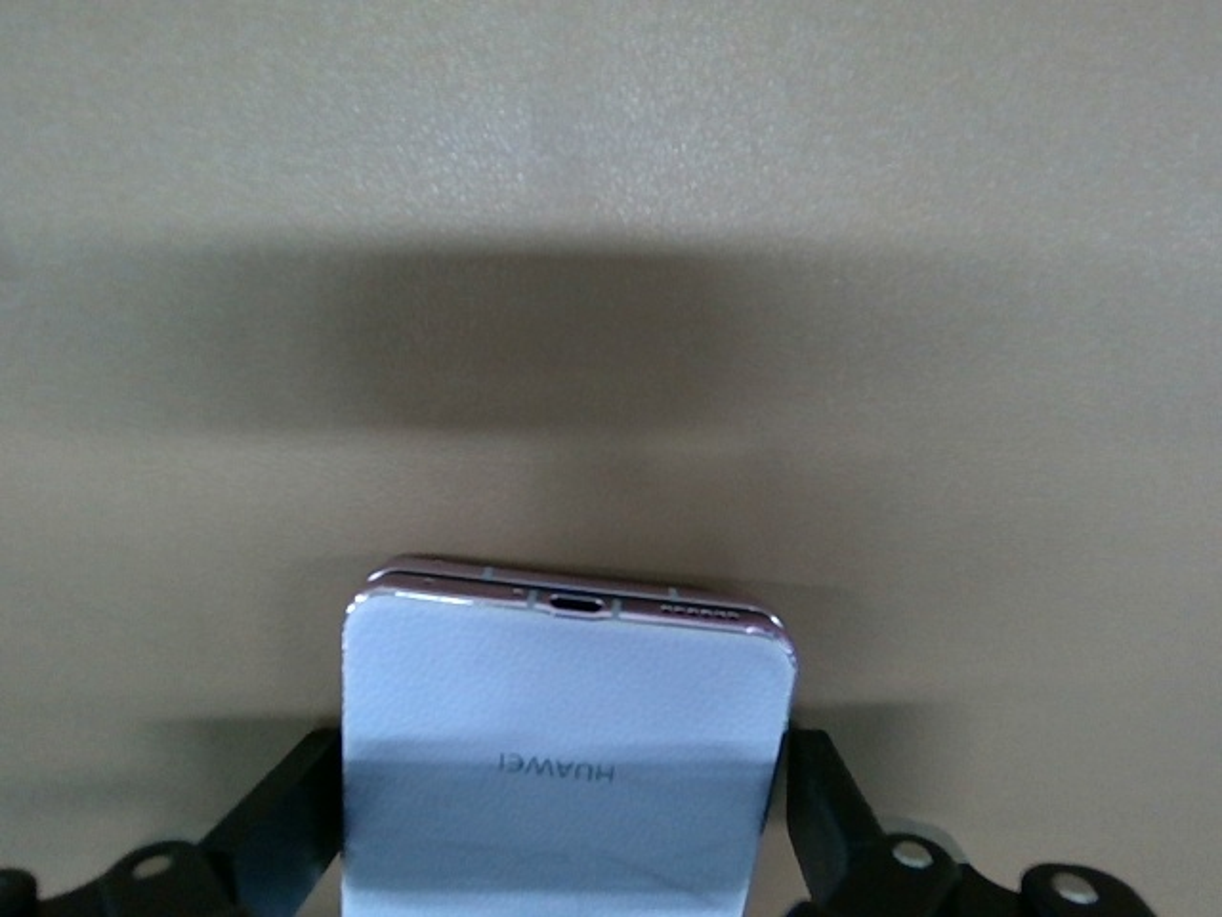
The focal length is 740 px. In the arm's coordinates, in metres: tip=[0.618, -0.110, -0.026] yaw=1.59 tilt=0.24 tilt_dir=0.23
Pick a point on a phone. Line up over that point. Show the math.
Phone: pixel (562, 740)
Going straight down, the gripper lands at: (570, 746)
Error right in the picture ~ 0.000 m
Error up in the picture ~ 0.026 m
Picture right, in the arm's axes = (cos(yaw), sin(yaw)) = (cos(1.59), sin(1.59)) = (-0.019, 1.000)
Picture up, in the arm's axes = (-sin(yaw), cos(yaw)) = (-1.000, -0.019)
Move = error right * picture right + error up * picture up = 0.000 * (-0.019, 1.000) + 0.026 * (-1.000, -0.019) = (-0.026, 0.000) m
Target = tip + move = (0.618, -0.110) + (-0.026, 0.000) = (0.592, -0.110) m
Distance to move = sqrt((-0.026)**2 + 0.000**2) = 0.026 m
Already lined up (within 0.02 m)? 0.026 >= 0.02, so no
